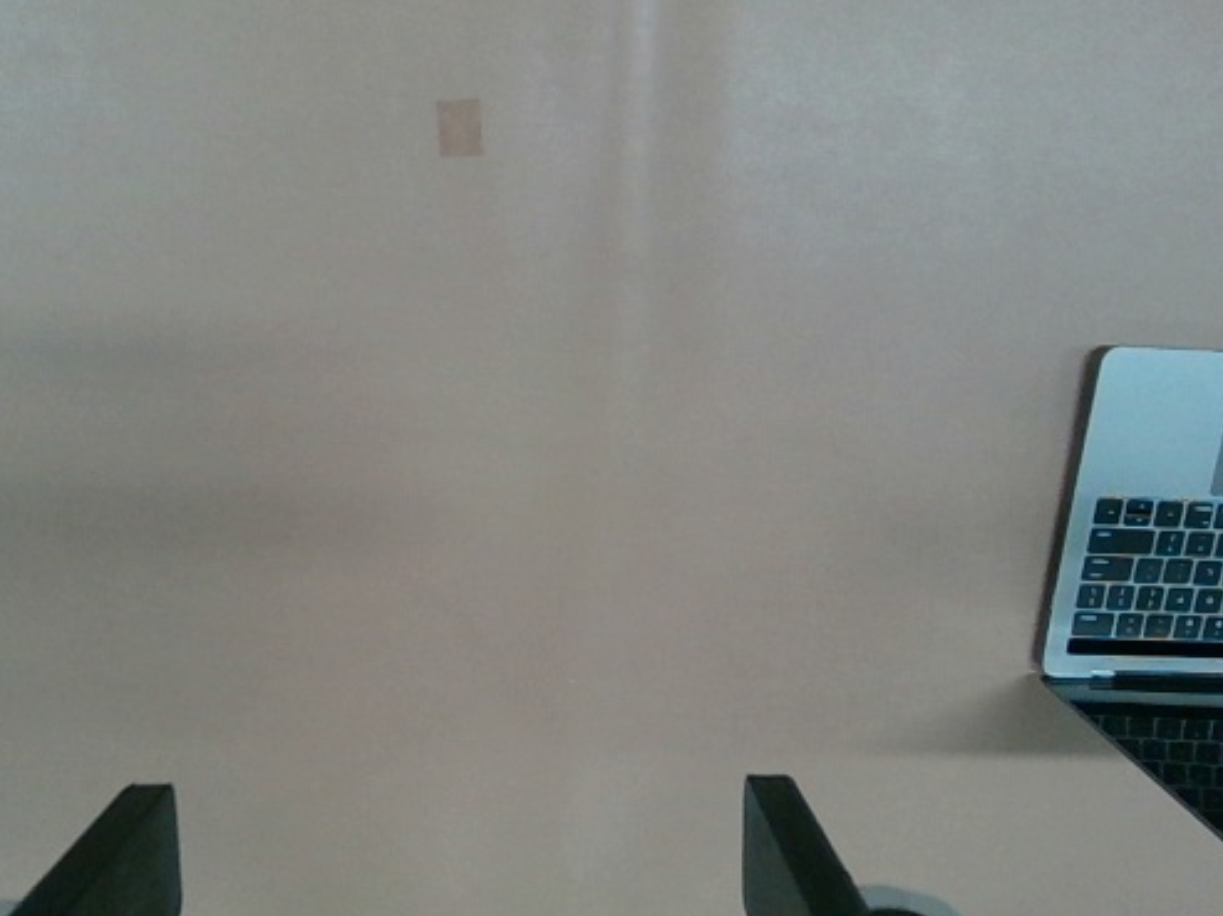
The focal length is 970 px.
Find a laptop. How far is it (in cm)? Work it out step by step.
Location: (1177, 616)
Edges: (1174, 351), (1174, 795)
Size in the image = 795 - 351 = 444 px
Physical size: about 24.9 cm
Depth = focal length * physical size / size in the image = 970 * 24.9 / 444 = 54.4 cm
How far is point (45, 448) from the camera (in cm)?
54.8
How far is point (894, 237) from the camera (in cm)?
53.5
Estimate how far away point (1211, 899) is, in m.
0.65
